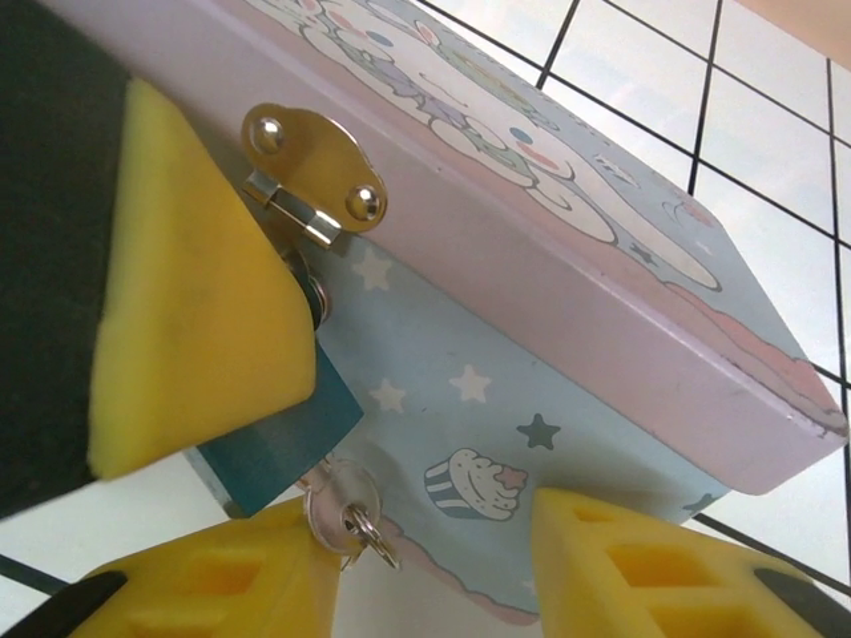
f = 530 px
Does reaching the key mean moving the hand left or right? Left
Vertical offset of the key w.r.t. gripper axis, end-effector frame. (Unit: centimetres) 1.3cm up
